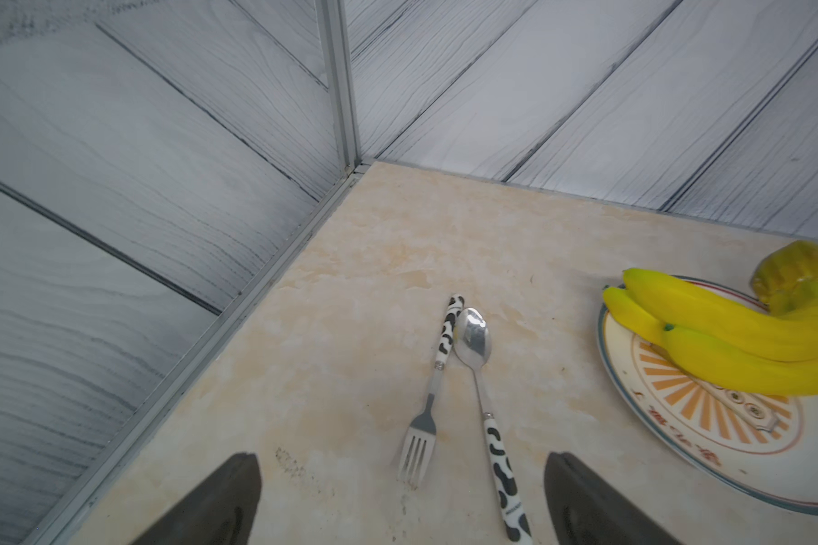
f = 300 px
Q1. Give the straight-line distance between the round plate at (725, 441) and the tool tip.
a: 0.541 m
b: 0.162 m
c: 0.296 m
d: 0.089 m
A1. c

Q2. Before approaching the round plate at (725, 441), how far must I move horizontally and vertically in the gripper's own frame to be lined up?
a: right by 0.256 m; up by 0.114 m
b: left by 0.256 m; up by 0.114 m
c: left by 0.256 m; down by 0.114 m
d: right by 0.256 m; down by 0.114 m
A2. d

